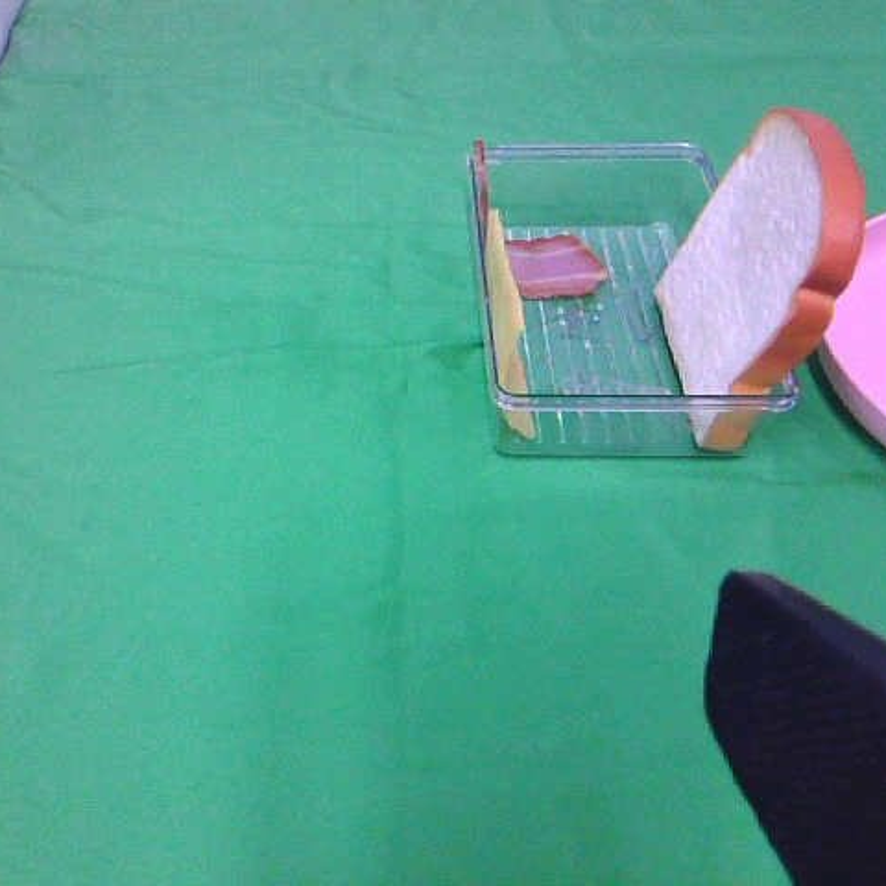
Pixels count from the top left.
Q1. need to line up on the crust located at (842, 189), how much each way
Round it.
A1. Just 0.20 meters to the right and 0.02 meters up.

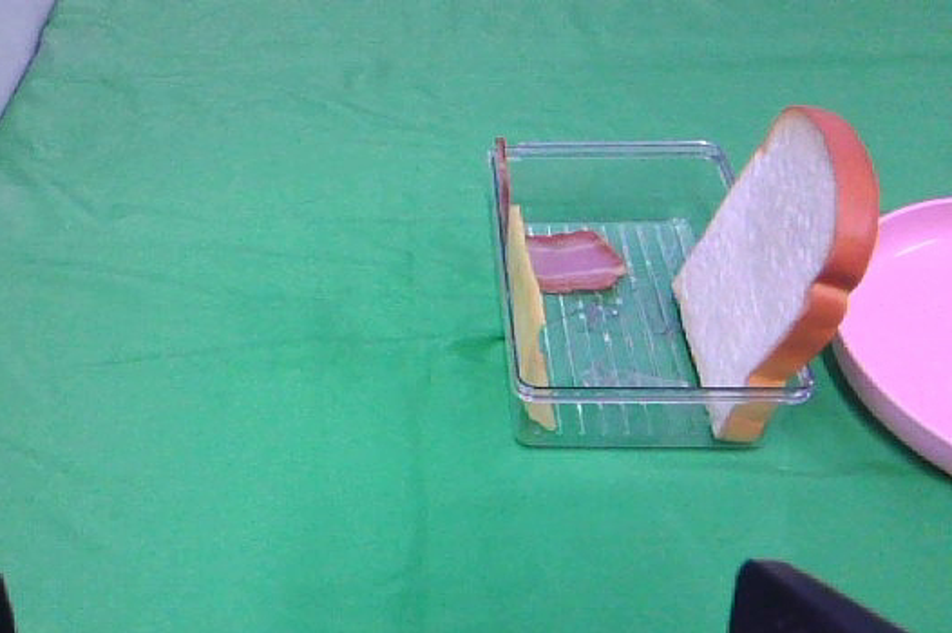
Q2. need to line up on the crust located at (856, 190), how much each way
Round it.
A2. Just 0.20 meters to the right and 0.02 meters up.

